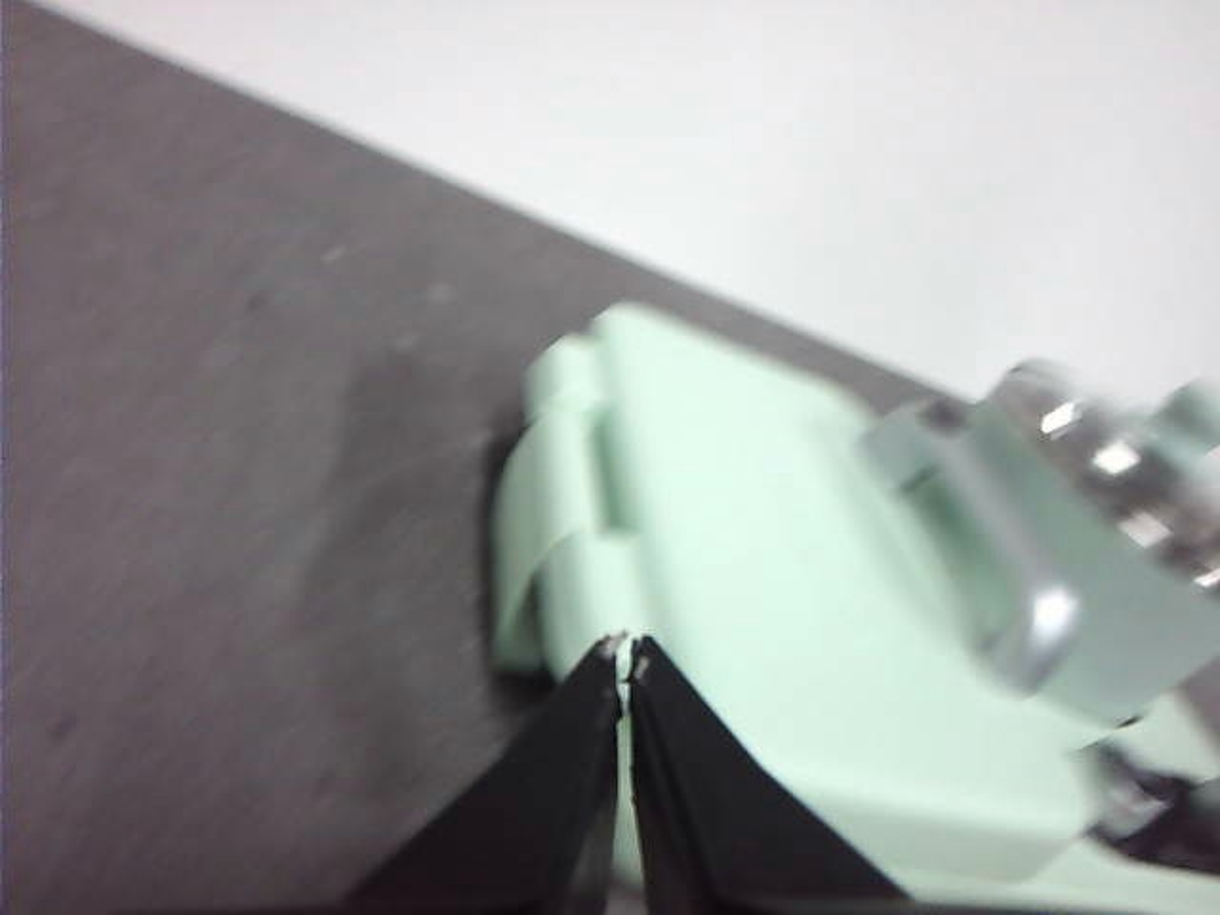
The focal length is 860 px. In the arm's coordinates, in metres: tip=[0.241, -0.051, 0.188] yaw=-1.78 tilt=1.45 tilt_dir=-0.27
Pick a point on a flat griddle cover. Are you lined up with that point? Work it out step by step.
Flat griddle cover: at (763, 570)
Where the gripper would land if it went straight down: below the picture
Gap right in the picture ≈ 0.083 m
Gap up in the picture ≈ 0.152 m
Picture right, in the arm's axes = (cos(yaw), sin(yaw)) = (cos(-1.78), sin(-1.78)) = (-0.208, -0.978)
Picture up, in the arm's axes = (-sin(yaw), cos(yaw)) = (0.978, -0.208)
Move = gap right × picture right + gap up × picture up = 0.083 × (-0.208, -0.978) + 0.152 × (0.978, -0.208) = (0.131, -0.113) m
New position = tip + move = (0.241, -0.051) + (0.131, -0.113) = (0.372, -0.164) m
Length of the move = √(0.131² + (-0.113)²) = 0.173 m
Lined up (within 0.02 m)? 0.173 ≥ 0.02, so no
